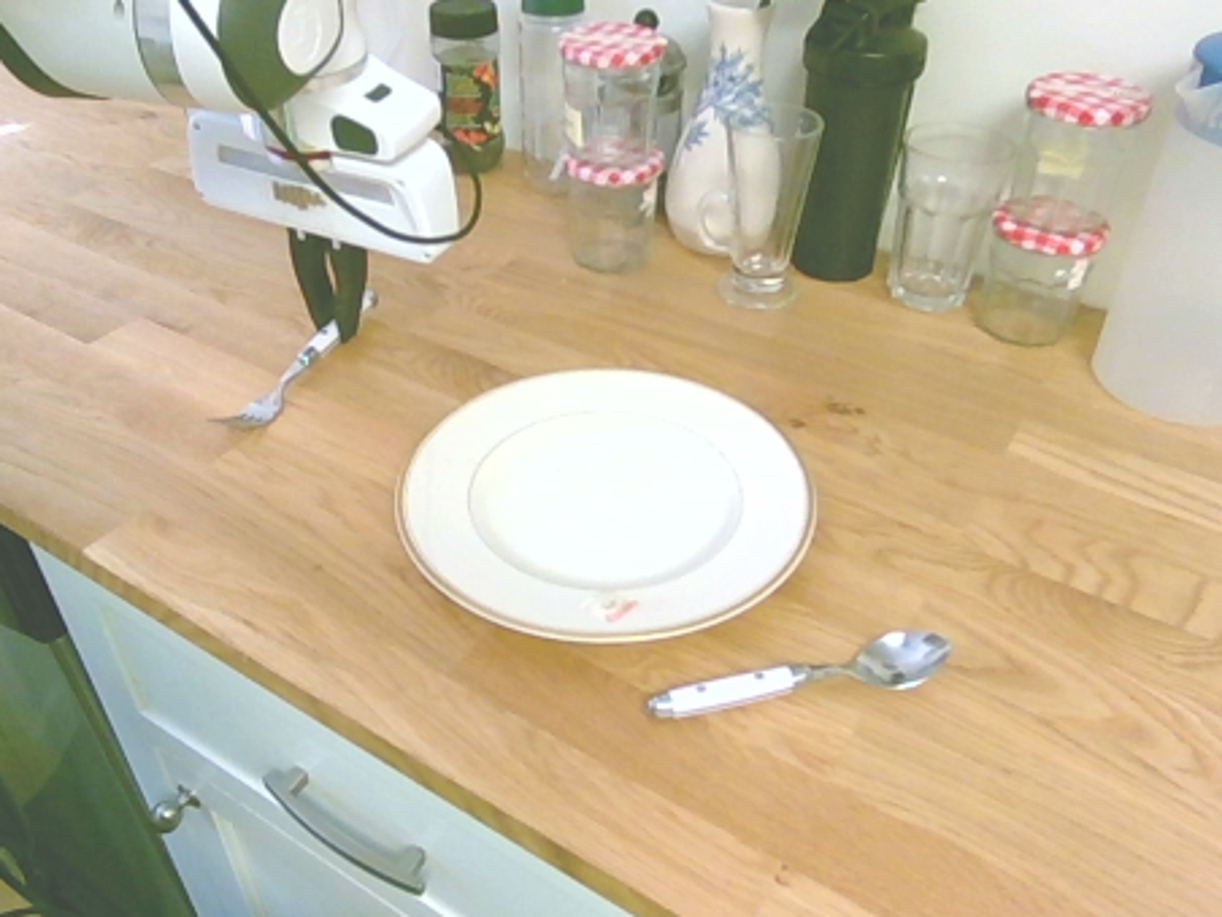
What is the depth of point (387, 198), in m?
0.697
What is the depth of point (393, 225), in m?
0.706
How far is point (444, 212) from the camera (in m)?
0.707
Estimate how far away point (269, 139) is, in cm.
67.1
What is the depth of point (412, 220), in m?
0.690
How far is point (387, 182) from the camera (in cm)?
67.8
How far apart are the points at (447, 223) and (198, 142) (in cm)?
18.5
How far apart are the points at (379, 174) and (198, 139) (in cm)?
15.4
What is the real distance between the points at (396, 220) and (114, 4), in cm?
21.2
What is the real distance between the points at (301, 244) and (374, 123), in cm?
14.2
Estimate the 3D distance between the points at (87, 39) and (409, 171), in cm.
19.5
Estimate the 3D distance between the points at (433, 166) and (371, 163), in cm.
4.1
